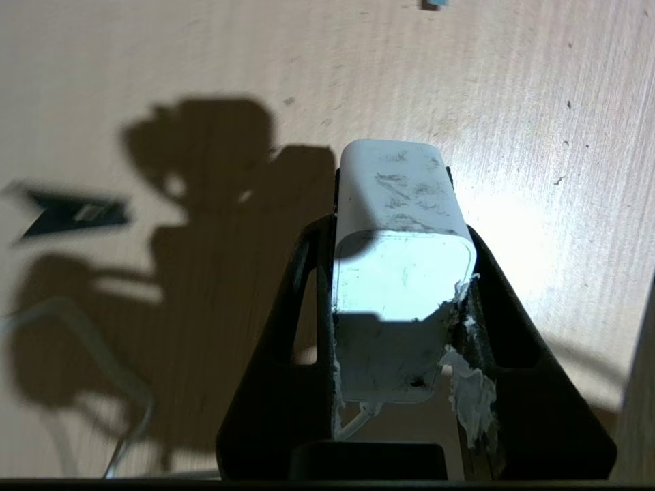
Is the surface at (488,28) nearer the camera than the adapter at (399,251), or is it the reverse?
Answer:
adapter at (399,251)
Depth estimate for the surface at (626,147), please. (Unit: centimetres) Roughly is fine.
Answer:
23
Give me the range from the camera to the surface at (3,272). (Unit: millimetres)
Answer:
257
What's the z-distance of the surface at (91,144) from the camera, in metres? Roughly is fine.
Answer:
0.25
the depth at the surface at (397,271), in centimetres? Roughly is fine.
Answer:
9
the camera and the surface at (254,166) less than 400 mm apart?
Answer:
yes
